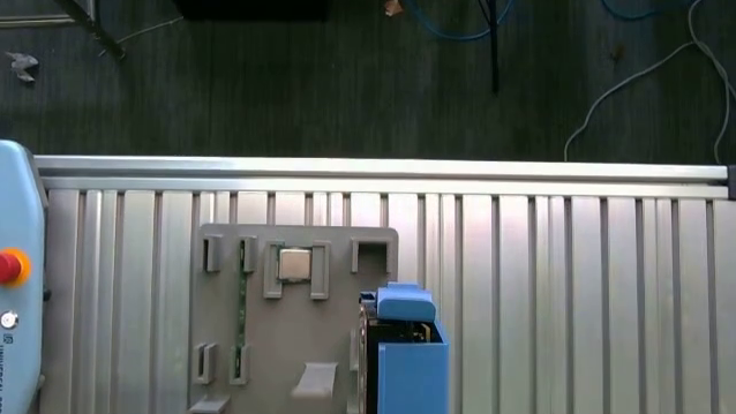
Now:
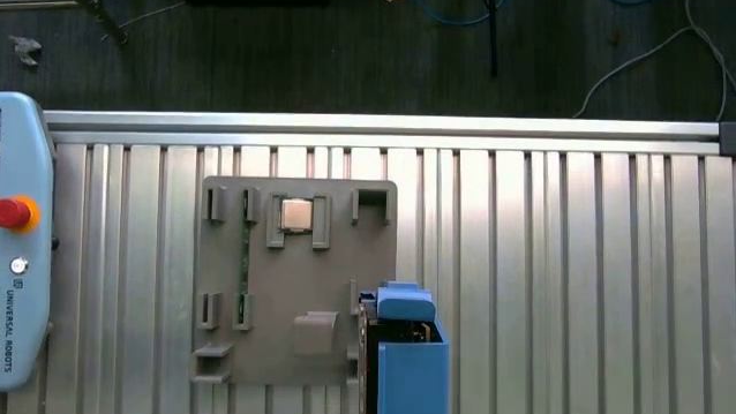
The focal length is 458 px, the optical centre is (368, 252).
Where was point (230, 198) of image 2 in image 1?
[226, 247]
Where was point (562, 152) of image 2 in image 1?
[567, 197]
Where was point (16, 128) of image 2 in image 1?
[6, 178]
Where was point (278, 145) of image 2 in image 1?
[276, 191]
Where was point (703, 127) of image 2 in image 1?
[710, 170]
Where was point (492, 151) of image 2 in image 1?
[495, 196]
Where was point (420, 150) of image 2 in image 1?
[421, 195]
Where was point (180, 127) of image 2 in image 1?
[175, 172]
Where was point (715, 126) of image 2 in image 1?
[723, 169]
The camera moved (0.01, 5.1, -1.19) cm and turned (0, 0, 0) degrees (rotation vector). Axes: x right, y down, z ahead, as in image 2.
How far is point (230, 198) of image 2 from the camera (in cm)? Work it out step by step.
Same point in image 1: (226, 247)
Lens distortion: small
Without the rotation = (226, 247) rotated by (0, 0, 0) degrees = (226, 247)
Disparity in y = 247 - 198 = 49 px
Pixels from centre = 247 - 252 = -5 px
Depth = (focal length * move down - pixels from centre * move ahead) / disparity = (458 * 5.1 - (-5) * (-1.19)) / 49 = (2335.8 - 5.95) / 49 = 2329.85 / 49 = 47.5 cm
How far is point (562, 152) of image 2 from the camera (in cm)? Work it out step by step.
Same point in image 1: (567, 197)
Lens distortion: small
Without the rotation = (567, 197) rotated by (0, 0, 0) degrees = (567, 197)
Disparity in y = 197 - 152 = 45 px
Pixels from centre = 197 - 252 = -55 px
Depth = (focal length * move down - pixels from centre * move ahead) / disparity = (458 * 5.1 - (-55) * (-1.19)) / 45 = (2335.8 - 65.45) / 45 = 2270.35 / 45 = 50.5 cm
